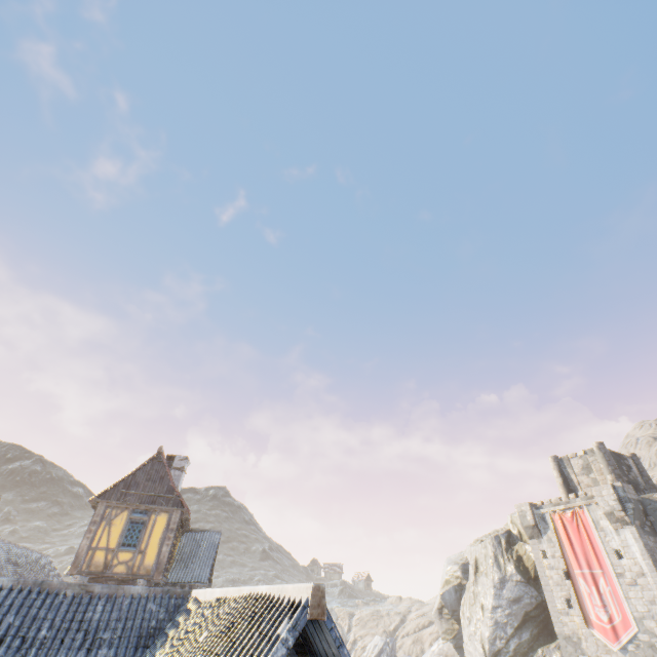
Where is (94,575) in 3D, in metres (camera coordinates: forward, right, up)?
(15.55, -11.06, -11.69)

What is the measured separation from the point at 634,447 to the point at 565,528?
227 ft

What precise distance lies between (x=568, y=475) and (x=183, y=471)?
37640mm

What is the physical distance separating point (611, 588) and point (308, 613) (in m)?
34.1

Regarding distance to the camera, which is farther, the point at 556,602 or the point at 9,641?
the point at 556,602

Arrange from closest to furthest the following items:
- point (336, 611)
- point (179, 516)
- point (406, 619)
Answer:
1. point (179, 516)
2. point (406, 619)
3. point (336, 611)

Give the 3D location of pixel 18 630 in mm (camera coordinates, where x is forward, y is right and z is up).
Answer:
(7059, -6651, -6496)

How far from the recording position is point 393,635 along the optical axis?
59.9 meters

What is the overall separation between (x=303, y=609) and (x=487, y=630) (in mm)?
39935

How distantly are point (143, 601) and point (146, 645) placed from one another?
1044mm

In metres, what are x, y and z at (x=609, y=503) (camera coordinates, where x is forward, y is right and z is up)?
(26.11, 22.32, -13.91)

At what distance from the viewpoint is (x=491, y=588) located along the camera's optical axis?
3241cm

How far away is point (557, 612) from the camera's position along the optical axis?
88.9ft

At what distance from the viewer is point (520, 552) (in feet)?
110

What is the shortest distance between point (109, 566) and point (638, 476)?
45180mm

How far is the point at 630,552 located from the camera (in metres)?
24.4

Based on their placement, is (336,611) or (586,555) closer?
(586,555)

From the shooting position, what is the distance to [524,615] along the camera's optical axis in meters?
29.9

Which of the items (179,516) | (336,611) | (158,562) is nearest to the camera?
(158,562)

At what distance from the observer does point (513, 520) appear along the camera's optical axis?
37.0 metres

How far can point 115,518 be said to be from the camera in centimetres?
1697

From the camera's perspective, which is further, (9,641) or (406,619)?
(406,619)

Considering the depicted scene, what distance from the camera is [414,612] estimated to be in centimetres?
6925
